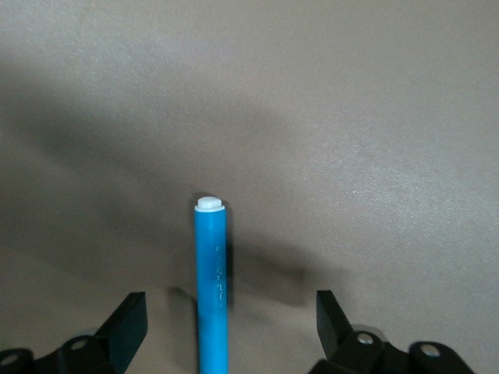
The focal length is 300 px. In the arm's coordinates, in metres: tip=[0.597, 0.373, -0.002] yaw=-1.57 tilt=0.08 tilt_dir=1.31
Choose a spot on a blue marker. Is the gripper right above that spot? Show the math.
Blue marker: at (212, 281)
Spot straight below the gripper: (231, 297)
Error right in the image ≈ -0.006 m
Error up in the image ≈ 0.018 m
Image right, in the arm's axes = (cos(yaw), sin(yaw)) = (cos(-1.57), sin(-1.57)) = (0.001, -1.000)
Image up, in the arm's axes = (-sin(yaw), cos(yaw)) = (1.000, 0.001)
Move = error right × image right + error up × image up = -0.006 × (0.001, -1.000) + 0.018 × (1.000, 0.001) = (0.018, 0.006) m
Target = tip + move = (0.597, 0.373) + (0.018, 0.006) = (0.615, 0.379) m
Length of the move = √(0.018² + 0.006²) = 0.019 m
Lined up (within 0.02 m)? 0.019 < 0.02, so yes
